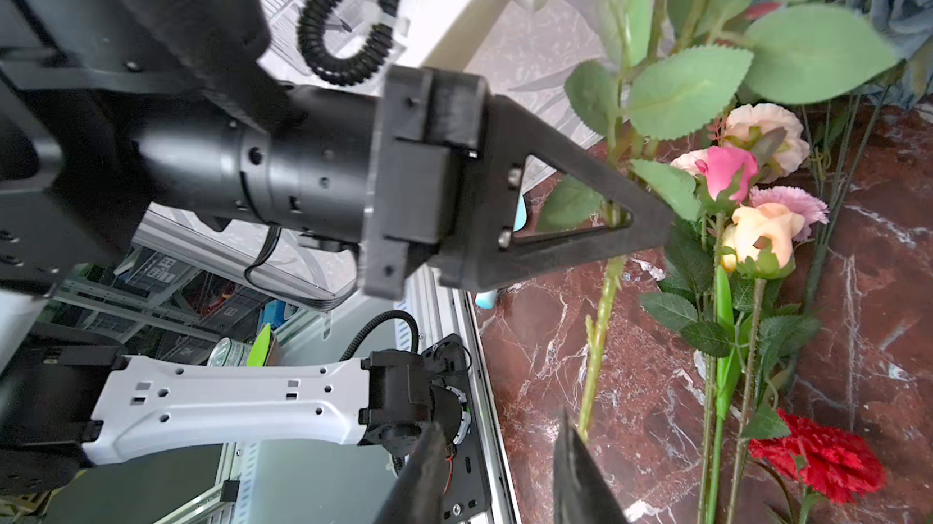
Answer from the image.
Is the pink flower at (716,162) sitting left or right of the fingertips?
Right, that's it.
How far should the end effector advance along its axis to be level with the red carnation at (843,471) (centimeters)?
I'd say 9.3 cm.
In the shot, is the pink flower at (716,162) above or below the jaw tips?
The pink flower at (716,162) appears above the jaw tips in the shot.
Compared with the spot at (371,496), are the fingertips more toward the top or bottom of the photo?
The fingertips are nearer the top of the photo than the spot at (371,496).
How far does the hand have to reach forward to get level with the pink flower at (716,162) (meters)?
0.281 m from the fingertips.
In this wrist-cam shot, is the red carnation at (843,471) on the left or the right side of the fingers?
Right, no doubt.
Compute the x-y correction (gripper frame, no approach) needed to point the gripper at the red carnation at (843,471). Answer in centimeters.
The gripper should go 22.6 cm to the right and 15.7 cm down.
